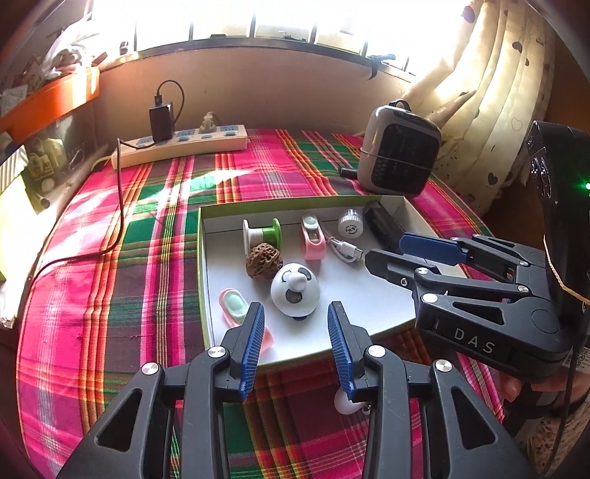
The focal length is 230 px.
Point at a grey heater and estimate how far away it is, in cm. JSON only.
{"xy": [400, 162], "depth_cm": 27.4}
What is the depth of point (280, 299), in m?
0.16
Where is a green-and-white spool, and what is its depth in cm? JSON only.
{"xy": [263, 233], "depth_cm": 19.3}
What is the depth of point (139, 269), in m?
0.18
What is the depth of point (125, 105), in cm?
33.1
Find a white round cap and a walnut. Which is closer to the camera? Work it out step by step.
White round cap: pixel (350, 225), depth ≈ 22.7 cm
Walnut: pixel (264, 261), depth ≈ 17.4 cm
Comparison: 17.4 < 22.7
Closer to the camera: walnut
